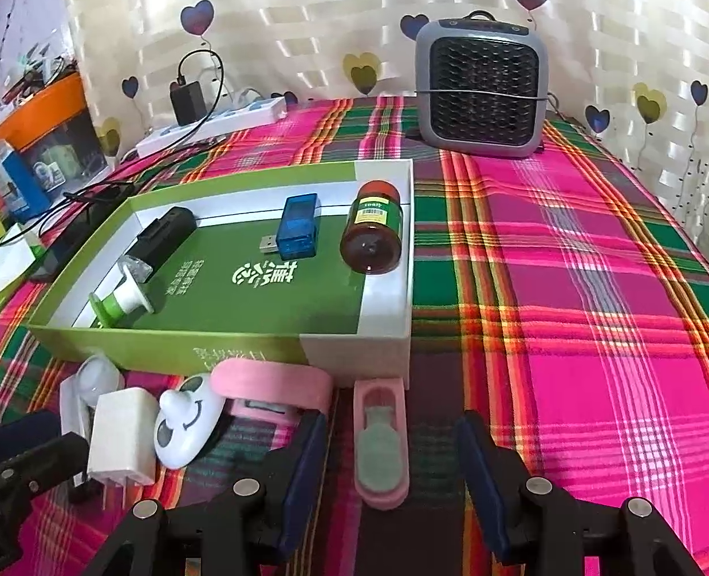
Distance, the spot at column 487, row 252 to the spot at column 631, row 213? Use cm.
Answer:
Close to 15.7 cm.
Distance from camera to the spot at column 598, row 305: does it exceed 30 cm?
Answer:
no
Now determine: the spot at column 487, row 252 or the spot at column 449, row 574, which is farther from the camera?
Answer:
The spot at column 487, row 252 is the more distant one.
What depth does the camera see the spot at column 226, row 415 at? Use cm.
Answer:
Maybe 13.8 cm.
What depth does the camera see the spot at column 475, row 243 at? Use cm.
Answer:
About 20.0 cm.
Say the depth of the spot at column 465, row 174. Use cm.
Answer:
About 26.8 cm from the camera.
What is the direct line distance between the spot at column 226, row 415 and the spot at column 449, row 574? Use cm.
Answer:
It comes to 10.9 cm.
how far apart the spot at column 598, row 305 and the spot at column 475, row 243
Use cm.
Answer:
Just about 8.1 cm.
